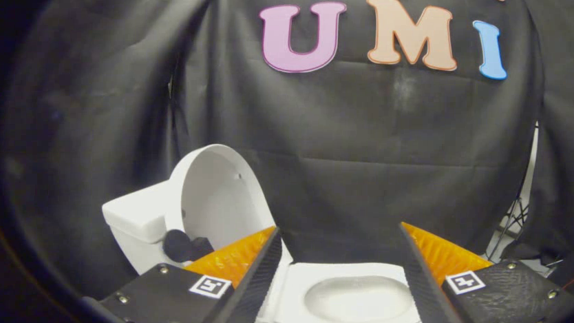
The camera is separated from the spot at (413, 80) by 25 in.
Between the seat near (348, 308) and the spot at (365, 124), the one lying at greater depth is the spot at (365, 124).
Straight-line distance, the spot at (195, 70) to the seat near (348, 308): 37 in.
From the lens, the spot at (520, 132) is about 22 in away.
Straight-line distance, the spot at (520, 132) to the spot at (365, 124): 29 in.
Seen from the camera, the spot at (462, 199) lies at a depth of 26 in.
The camera depth at the spot at (386, 215) is 29 in.
The depth of the spot at (195, 70) is 28 in.
